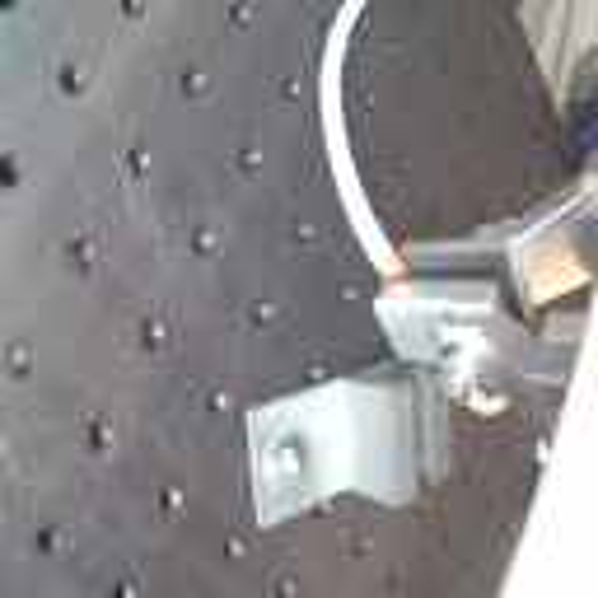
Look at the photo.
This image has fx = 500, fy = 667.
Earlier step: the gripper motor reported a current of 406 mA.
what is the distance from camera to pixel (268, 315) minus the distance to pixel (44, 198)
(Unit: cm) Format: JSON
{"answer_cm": 3.8}

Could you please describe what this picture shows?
A dark surface dotted with a regular grid of holes holds silver-grey metal parts, with a curved white cable running into one of them and a bright white shape at the lower right edge.

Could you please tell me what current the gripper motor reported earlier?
406 mA.

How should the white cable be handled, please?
Gently, without kinking or pulling it sharply.

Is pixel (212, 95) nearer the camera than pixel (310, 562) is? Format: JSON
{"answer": true}

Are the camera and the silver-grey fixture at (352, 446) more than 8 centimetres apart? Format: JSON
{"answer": true}

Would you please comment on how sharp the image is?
Rather soft and blurry.

